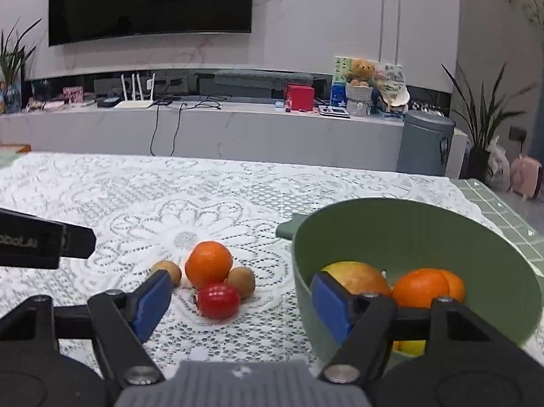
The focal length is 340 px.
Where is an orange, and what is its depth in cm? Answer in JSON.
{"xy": [208, 264], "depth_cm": 28.7}
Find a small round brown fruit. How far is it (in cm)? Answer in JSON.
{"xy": [241, 278], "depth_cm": 28.6}
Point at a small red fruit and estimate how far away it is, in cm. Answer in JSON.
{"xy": [219, 301], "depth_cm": 26.2}
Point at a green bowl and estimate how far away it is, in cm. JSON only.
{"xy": [395, 235], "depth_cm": 30.1}
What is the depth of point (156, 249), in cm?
35.8
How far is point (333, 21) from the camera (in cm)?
161.1
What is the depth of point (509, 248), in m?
0.22
